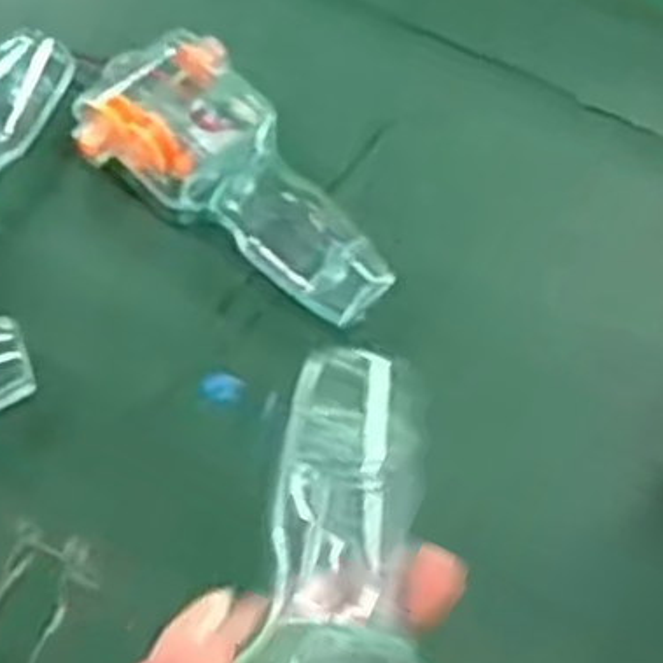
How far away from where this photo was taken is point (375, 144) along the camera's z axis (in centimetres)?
48.7

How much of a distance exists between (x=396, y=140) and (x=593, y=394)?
0.116m

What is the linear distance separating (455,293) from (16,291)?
0.511 feet

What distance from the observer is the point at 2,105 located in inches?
18.09

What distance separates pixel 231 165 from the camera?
45.2 centimetres

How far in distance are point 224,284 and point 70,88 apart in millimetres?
90

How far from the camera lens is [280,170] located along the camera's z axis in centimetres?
45.8

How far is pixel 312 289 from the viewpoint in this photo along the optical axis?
0.437 m

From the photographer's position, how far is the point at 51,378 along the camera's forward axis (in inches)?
16.91

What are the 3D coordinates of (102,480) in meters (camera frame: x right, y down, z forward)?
(-0.074, 0.048, 0.418)

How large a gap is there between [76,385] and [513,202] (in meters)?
0.172

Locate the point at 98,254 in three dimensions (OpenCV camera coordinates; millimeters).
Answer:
(-81, -27, 457)

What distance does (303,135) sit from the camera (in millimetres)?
502

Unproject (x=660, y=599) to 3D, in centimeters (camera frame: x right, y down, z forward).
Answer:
(10.5, 8.6, 43.1)

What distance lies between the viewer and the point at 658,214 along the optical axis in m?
0.475

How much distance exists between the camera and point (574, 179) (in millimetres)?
483

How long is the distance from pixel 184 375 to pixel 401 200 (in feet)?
0.352

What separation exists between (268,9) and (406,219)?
12.0 cm
